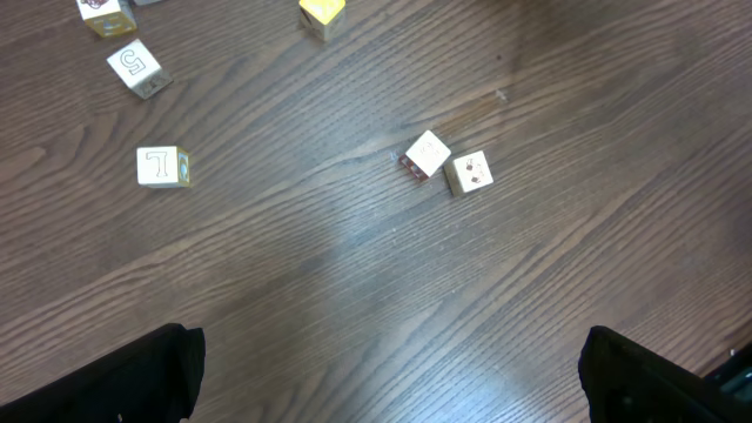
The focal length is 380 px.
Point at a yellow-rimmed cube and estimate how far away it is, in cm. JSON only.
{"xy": [327, 21], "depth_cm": 32.6}
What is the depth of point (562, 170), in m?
0.381
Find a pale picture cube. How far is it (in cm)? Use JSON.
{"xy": [162, 162], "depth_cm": 30.1}
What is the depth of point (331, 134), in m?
0.352
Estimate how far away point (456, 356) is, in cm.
35.6
